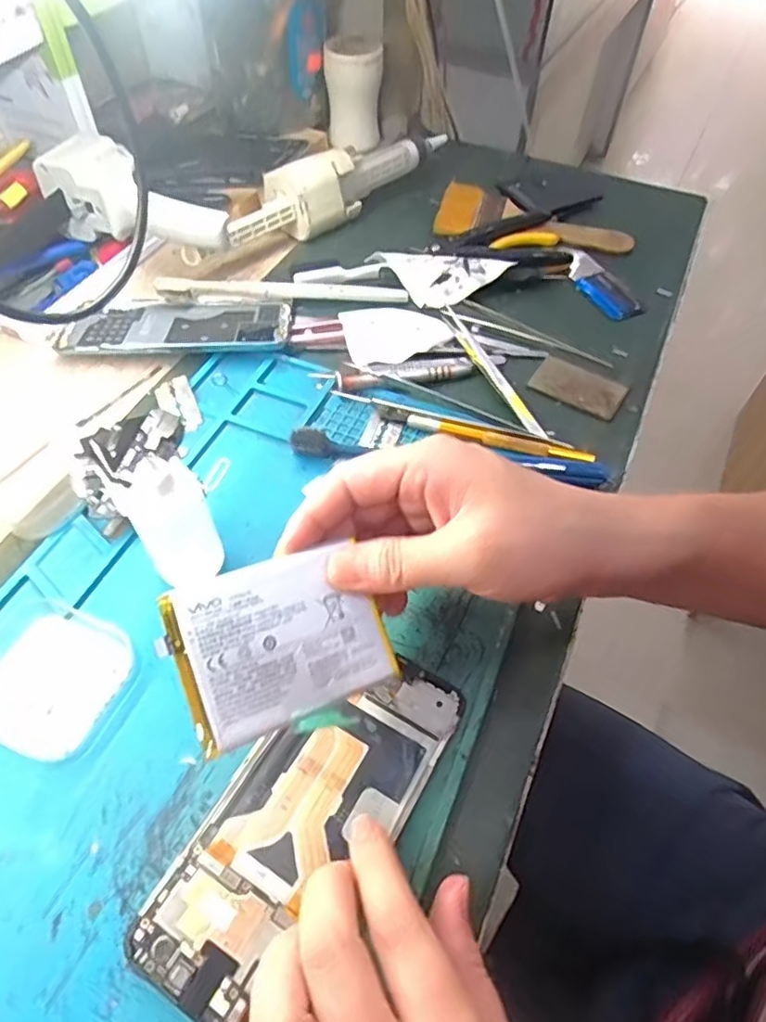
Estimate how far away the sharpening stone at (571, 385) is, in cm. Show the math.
Opposite edges: (535, 370), (620, 406)
Actual size ≈ 6.3 cm
Apparent size = √((620 - 535)² + (406 - 370)²) = 92 px
Focal length ≈ 620 px
Distance = focal length × actual size / apparent size = 620 × 6.3 / 92 = 42.5 cm
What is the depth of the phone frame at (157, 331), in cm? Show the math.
Opposite edges: (63, 331), (291, 325)
Actual size ≈ 16.2 cm
Apparent size = √((291 - 63)² + (331 - 325)²) = 228 px
Distance = focal length × actual size / apparent size = 620 × 16.2 / 228 = 44.1 cm
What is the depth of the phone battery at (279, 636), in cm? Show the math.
Opposite edges: (181, 678), (376, 607)
Actual size ≈ 8.4 cm
Apparent size = √((376 - 181)² + (678 - 607)²) = 208 px
Distance = focal length × actual size / apparent size = 620 × 8.4 / 208 = 25.0 cm
